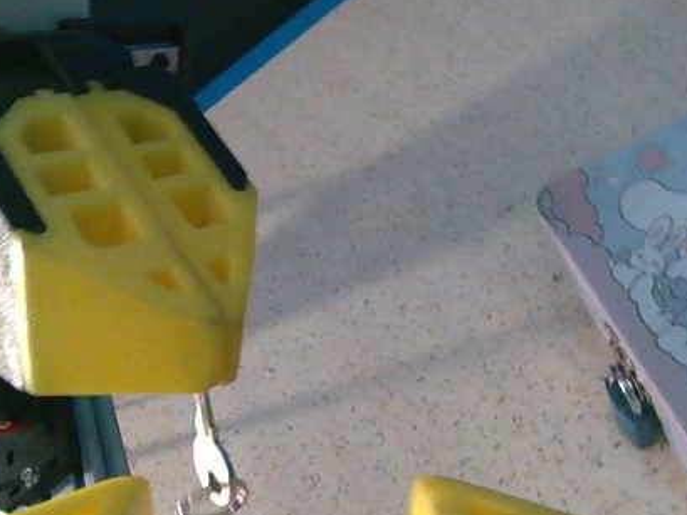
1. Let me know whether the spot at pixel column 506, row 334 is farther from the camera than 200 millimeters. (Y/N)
Y
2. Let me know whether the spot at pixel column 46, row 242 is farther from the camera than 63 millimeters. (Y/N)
Y
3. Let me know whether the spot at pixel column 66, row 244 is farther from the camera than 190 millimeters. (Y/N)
N
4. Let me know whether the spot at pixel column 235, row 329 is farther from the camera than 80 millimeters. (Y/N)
Y
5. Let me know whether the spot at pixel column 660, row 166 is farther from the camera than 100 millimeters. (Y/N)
Y
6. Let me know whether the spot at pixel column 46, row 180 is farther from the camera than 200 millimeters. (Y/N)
N
